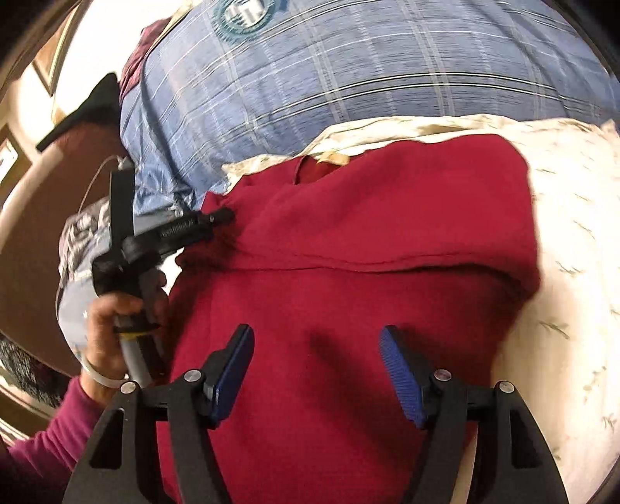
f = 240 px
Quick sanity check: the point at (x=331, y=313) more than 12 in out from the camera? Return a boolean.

false

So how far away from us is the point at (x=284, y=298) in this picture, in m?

roughly 0.188 m

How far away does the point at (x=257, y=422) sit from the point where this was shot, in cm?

roughly 12.9 cm

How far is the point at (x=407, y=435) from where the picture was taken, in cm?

roughly 9.4 cm

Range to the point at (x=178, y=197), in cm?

roughly 49.1 cm

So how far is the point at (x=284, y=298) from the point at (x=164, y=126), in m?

roughly 0.538 m

